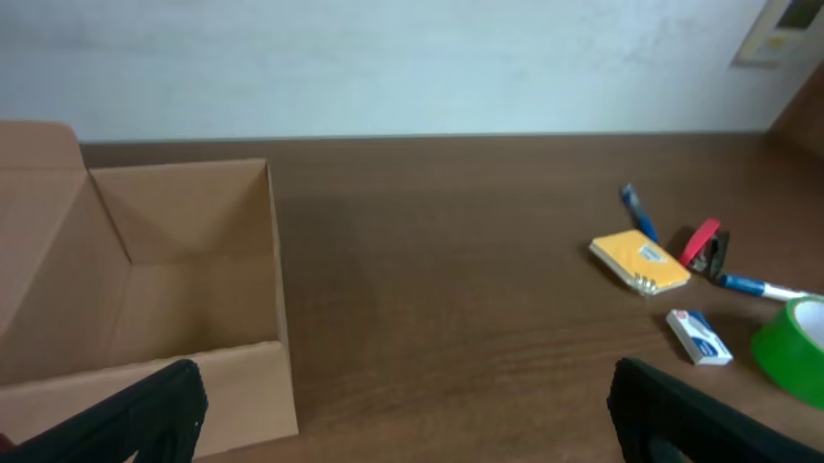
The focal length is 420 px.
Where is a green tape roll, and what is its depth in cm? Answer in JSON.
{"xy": [788, 342], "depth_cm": 35.7}
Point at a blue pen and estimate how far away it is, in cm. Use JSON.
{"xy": [631, 198], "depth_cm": 57.3}
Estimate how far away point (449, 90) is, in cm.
61.6
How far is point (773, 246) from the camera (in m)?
0.53
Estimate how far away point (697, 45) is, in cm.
67.7
